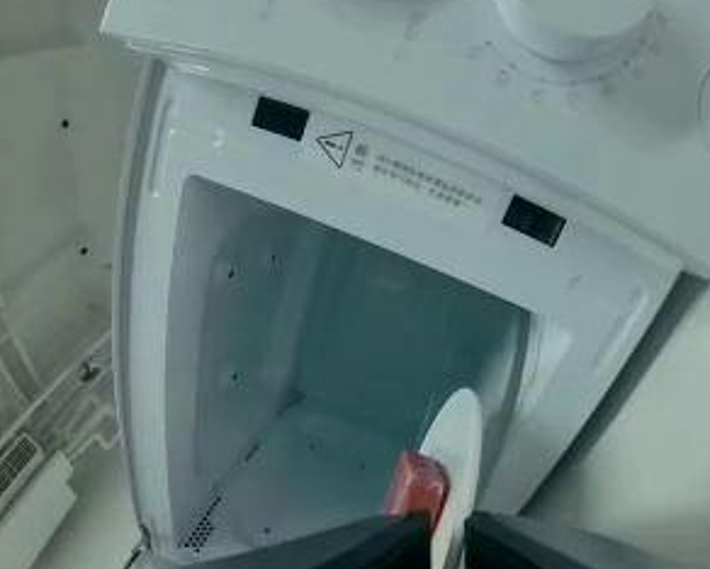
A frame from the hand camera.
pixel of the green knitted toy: Green knitted toy not visible
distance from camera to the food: 0.12 m
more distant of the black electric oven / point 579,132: Not in frame
